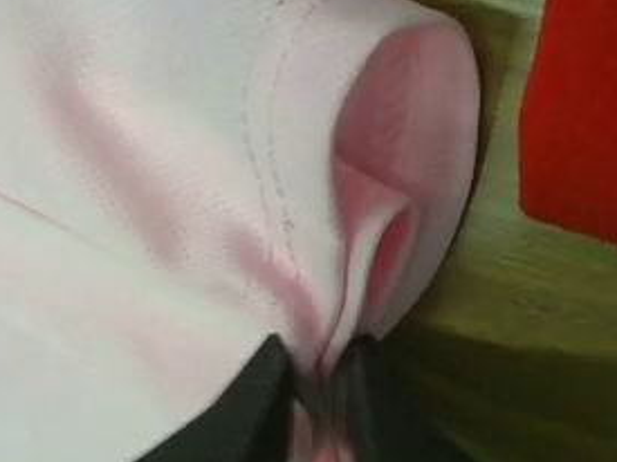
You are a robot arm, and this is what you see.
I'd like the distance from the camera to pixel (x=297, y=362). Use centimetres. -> 14.4cm
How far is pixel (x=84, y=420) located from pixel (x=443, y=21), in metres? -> 0.126m
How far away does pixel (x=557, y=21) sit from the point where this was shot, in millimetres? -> 90mm
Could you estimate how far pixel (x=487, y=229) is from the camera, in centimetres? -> 13.3cm
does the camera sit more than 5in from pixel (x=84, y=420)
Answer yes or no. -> yes
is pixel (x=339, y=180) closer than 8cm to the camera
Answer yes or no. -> no
